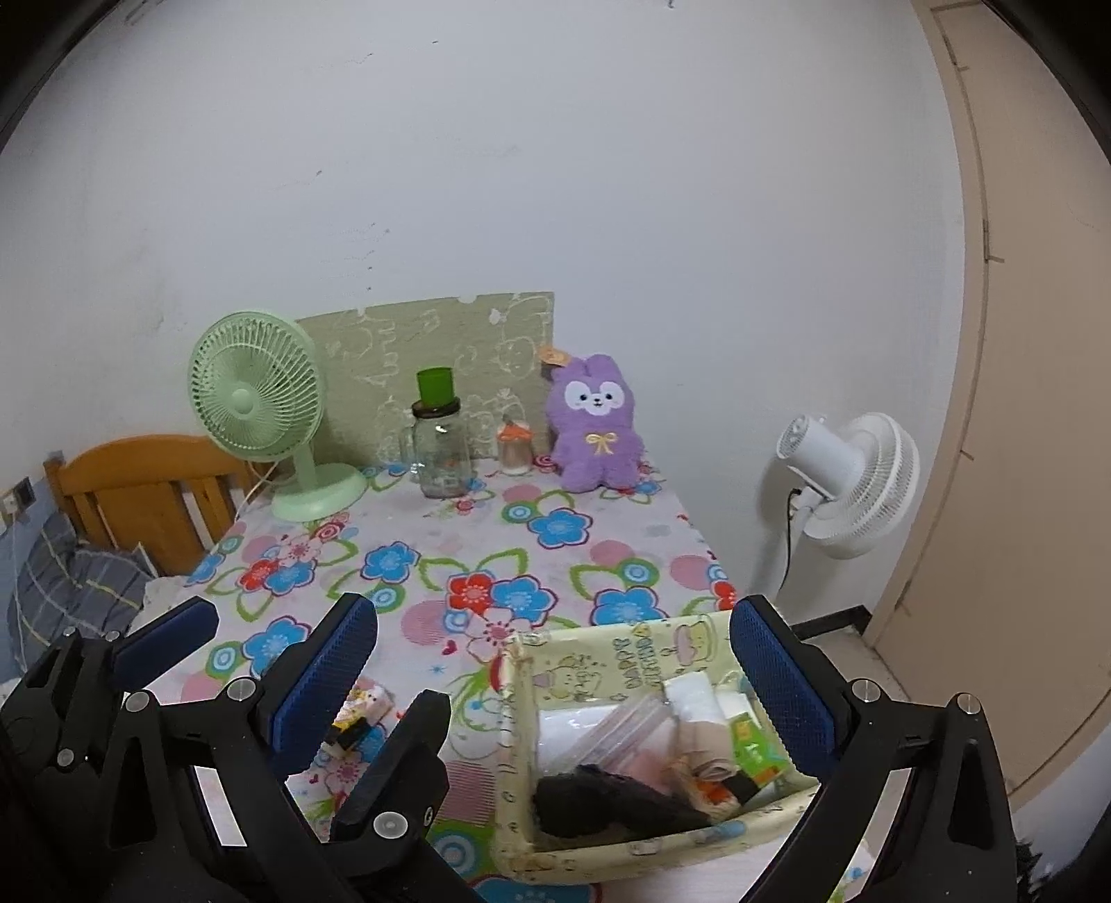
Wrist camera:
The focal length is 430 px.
Query: Is it untrue that the green desk fan is not left of the purple plush rabbit?
Result: yes
Query: If the green desk fan were pushed to the right in the image, would it end up nearer the photo's centre?
Result: yes
